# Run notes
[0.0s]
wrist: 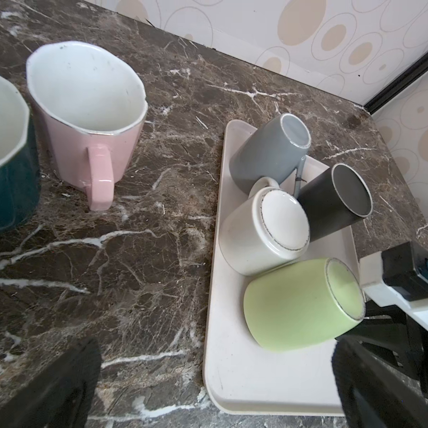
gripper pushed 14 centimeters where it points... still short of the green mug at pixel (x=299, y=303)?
No

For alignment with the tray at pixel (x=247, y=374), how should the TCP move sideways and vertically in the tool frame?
Right 3.6 centimeters, then down 17.7 centimeters

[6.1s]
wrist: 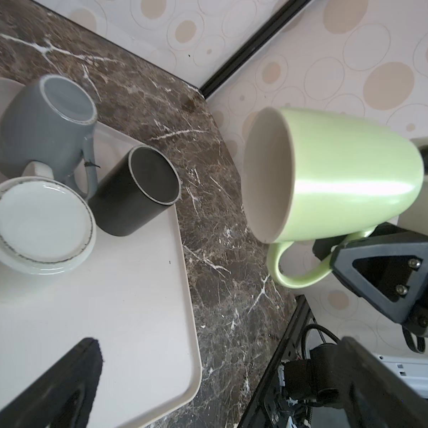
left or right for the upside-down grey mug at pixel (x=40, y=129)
Left

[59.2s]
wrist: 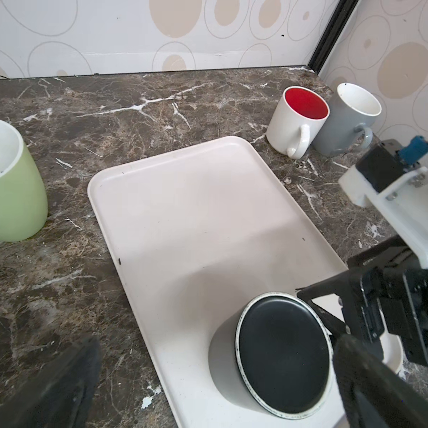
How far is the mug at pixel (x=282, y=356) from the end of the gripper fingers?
10.9 centimeters

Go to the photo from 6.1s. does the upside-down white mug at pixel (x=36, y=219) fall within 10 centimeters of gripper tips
No

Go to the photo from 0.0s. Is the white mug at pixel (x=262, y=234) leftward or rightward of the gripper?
Right

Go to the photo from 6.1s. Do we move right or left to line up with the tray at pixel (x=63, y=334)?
Left

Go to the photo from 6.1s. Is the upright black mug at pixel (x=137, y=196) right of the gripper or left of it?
Left

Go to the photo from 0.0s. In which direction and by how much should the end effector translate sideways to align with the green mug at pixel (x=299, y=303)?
Right 8.2 centimeters

